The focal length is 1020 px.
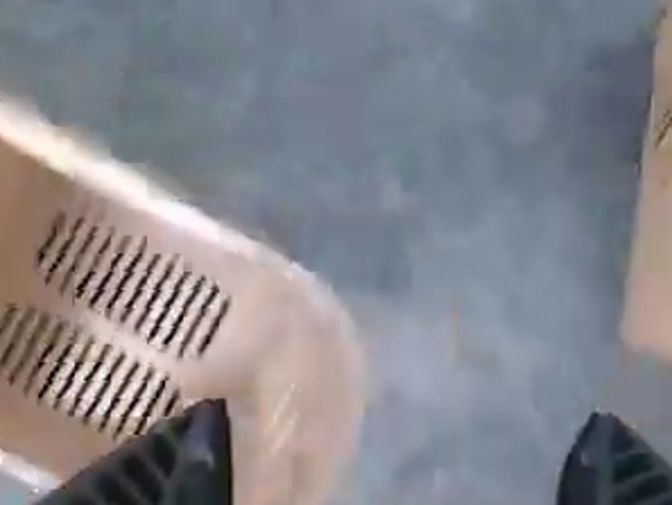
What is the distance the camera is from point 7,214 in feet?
0.831

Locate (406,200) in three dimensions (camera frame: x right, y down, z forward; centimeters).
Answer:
(1.9, -1.4, 27.9)

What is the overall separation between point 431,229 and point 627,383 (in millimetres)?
68

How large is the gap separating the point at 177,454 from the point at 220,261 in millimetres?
161

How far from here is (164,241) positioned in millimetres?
275

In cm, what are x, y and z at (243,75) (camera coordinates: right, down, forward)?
(-2.5, -4.7, 27.5)

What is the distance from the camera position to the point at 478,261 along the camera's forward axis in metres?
0.280

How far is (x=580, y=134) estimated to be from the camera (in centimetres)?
28.1

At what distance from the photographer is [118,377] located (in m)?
0.277

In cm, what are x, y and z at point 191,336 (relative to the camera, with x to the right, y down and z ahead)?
(-3.9, 2.3, 27.7)

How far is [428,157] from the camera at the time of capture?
0.279 meters

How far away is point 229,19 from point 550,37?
0.283 feet

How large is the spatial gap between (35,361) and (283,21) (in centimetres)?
11.3

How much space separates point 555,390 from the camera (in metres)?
0.283

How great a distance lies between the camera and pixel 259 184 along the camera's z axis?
27.6 centimetres

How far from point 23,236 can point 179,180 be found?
44mm

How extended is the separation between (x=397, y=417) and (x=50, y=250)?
0.104 metres

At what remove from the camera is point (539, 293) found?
281 mm
